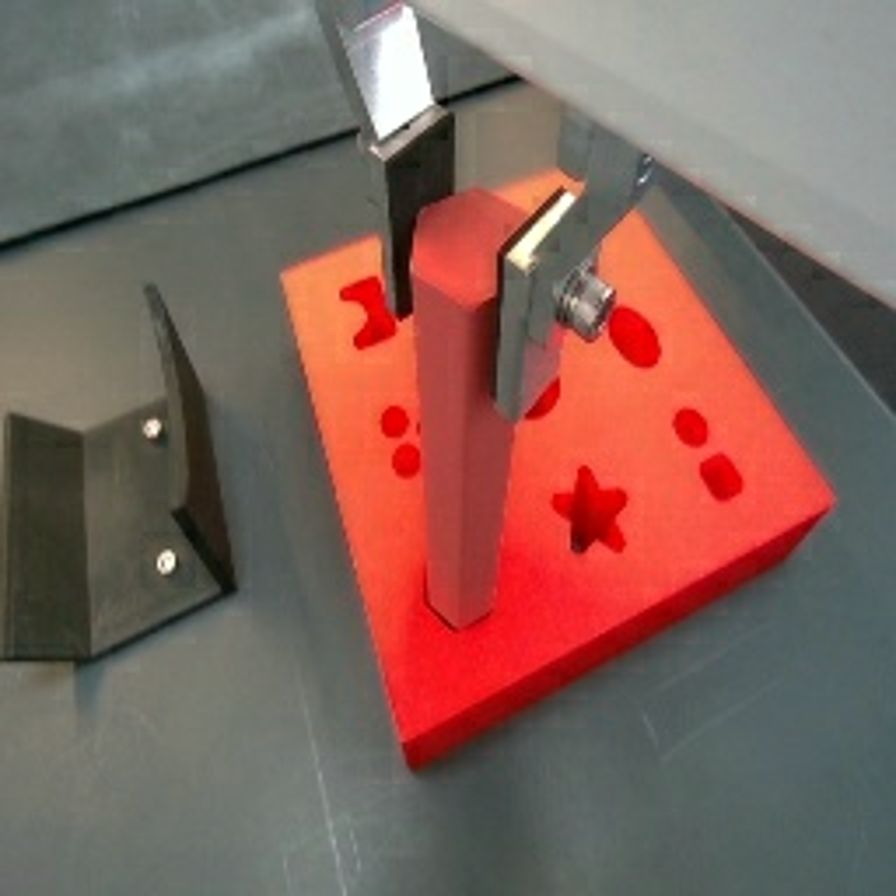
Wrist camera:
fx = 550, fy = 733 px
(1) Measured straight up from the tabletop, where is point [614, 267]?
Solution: about 1.9 inches
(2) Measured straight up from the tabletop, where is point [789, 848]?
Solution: about 0.0 inches
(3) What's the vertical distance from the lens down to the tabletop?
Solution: about 11.3 inches
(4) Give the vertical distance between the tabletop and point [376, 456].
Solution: about 2.0 inches
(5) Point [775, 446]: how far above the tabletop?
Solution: about 2.0 inches
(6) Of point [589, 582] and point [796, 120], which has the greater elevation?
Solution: point [796, 120]
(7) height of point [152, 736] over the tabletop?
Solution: about 0.0 inches
